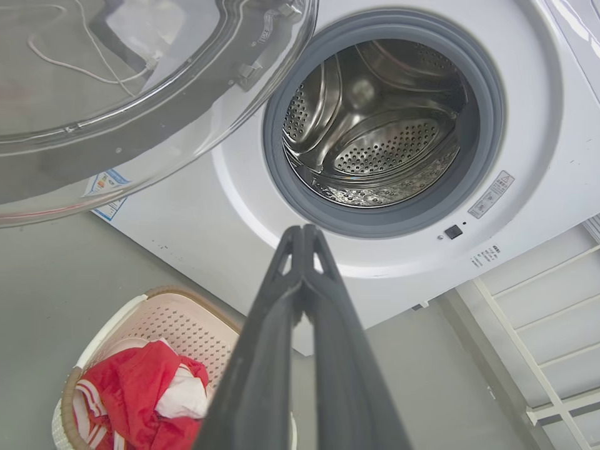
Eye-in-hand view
If you measured from the camera, would the point at [509, 404] or the point at [372, 70] be closer?
point at [372, 70]

What's the distance between the point at [2, 253] and the point at [509, 404]? (in mm) Just the number.
2161

Is the point at [490, 251] at a shallower depth than the point at [347, 98]? Write 1 for yes and 0 for no.
1

How far back from the lens is the point at [2, 253]? (in mm) Just the number.
478

What's the depth of the point at [98, 319] in this frame? (in mm) Just the number.
523

